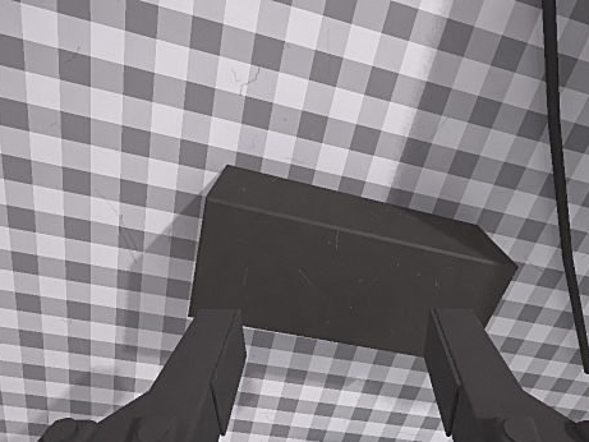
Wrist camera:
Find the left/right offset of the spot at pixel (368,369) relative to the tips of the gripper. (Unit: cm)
1.6 cm to the right
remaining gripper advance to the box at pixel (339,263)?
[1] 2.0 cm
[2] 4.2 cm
1
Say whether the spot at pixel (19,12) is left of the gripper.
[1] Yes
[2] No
1
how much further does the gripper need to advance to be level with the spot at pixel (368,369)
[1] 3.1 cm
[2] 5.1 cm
2
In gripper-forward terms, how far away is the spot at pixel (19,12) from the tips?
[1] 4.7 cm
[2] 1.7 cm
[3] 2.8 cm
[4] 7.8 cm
1
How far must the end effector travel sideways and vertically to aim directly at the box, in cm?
0.1 cm to the right; 0.9 cm up
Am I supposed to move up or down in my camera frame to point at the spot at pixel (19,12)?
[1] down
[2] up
2
